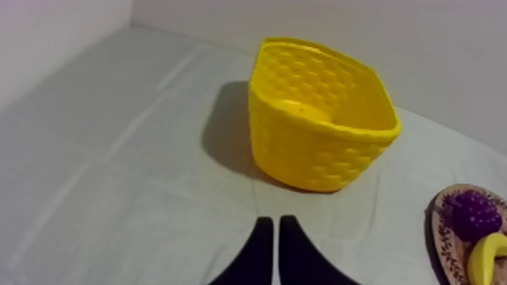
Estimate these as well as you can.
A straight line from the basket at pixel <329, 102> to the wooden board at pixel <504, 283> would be 419 mm long.
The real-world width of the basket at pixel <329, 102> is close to 167 mm.
